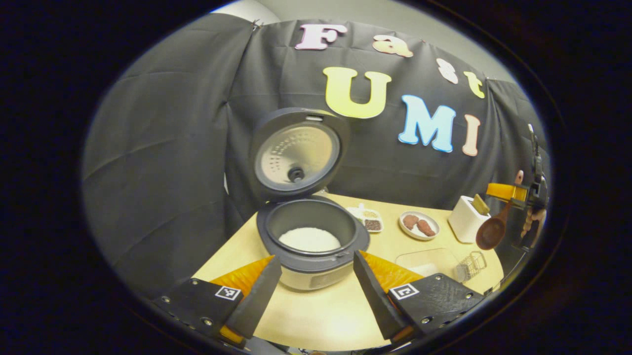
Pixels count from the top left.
- Which one is farther, camera-wise: the spot at x=359, y=296 or the spot at x=404, y=145?
- the spot at x=404, y=145
- what is distance of the spot at x=268, y=296 to the camera
Roughly is fine.
- 88 millimetres
- What's the range from the camera to the spot at x=278, y=186? Roughly is fine.
- 385 millimetres
- what's the gap in depth from the spot at x=295, y=279 to the spot at x=215, y=94
Roughly is fine.
- 343 millimetres
- distance the spot at x=404, y=145 and the spot at x=359, y=296
Roughly is fine.
- 755 millimetres
